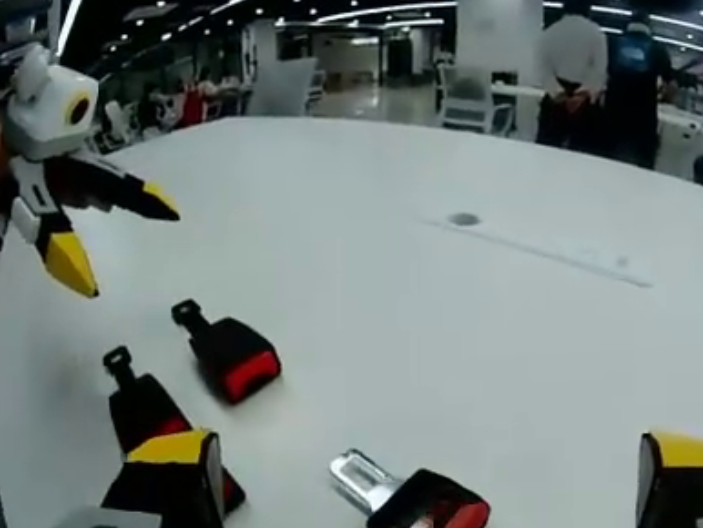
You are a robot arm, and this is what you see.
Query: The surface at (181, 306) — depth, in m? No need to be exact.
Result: 0.37
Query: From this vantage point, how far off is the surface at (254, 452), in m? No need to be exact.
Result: 0.23
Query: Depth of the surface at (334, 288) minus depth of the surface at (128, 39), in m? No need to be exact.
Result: -4.41
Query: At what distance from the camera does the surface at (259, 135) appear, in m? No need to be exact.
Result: 1.30
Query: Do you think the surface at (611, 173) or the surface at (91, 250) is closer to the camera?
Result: surface at (91, 250)
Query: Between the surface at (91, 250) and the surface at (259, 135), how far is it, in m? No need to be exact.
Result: 0.86
